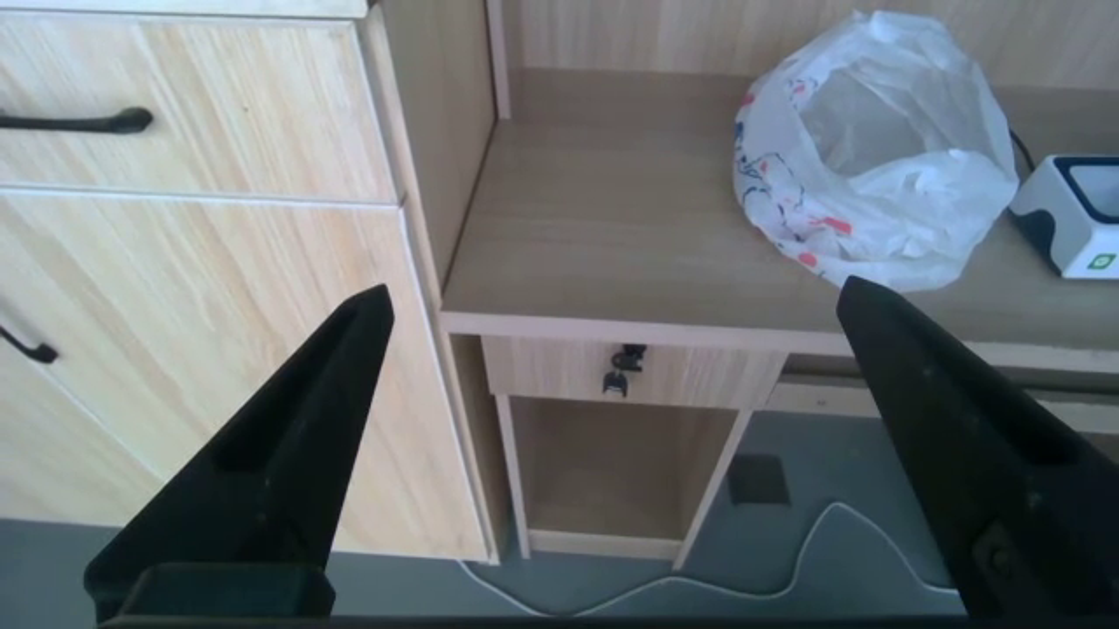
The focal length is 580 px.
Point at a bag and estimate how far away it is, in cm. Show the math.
Position in the image: (875, 149)
Edge pixels: (788, 56), (967, 263)
Apparent size = sqrt((967 - 788)^2 + (263 - 56)^2) = 274 px
Real size: about 27.4 cm
Distance from the camera = focal length * real size / apparent size = 580 * 27.4 / 274 = 58.0 cm
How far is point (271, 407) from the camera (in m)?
0.093
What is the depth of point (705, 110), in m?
0.697
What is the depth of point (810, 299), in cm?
50.7
